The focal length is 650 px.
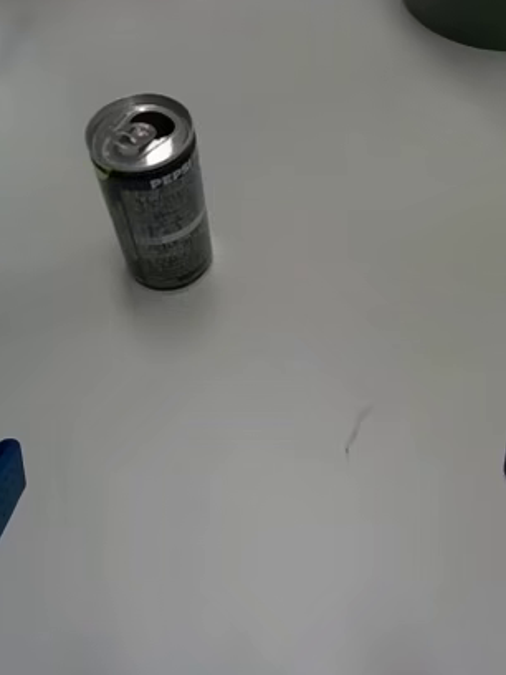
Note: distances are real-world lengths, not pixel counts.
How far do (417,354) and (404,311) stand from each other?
1.08 inches

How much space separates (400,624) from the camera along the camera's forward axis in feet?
0.954

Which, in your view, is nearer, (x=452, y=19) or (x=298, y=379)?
(x=298, y=379)

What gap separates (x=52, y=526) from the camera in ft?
1.013

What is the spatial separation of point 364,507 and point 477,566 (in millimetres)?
55

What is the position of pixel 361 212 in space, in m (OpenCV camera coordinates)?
(0.068, -0.079, 0.403)

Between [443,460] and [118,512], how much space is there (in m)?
0.158

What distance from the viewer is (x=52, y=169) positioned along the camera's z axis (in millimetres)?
424

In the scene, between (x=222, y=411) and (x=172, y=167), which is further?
(x=222, y=411)

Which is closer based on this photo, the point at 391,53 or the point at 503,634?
the point at 503,634

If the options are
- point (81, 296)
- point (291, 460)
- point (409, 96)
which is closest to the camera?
point (291, 460)

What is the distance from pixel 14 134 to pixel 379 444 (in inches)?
12.56

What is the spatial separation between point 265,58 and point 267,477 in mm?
323

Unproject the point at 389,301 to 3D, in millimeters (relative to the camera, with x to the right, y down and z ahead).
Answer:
(78, -21, 371)

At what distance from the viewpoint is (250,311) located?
0.369 m

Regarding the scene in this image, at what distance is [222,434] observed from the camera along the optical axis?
0.334 m

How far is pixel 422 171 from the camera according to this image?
0.420 metres

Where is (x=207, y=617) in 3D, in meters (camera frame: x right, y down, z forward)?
(-0.019, 0.120, 0.292)

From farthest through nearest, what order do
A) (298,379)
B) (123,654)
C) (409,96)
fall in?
(409,96) > (298,379) > (123,654)

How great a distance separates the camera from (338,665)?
283 millimetres

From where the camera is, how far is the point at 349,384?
0.346m

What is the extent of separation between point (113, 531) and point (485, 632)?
16.9 centimetres

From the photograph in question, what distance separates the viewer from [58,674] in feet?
0.918
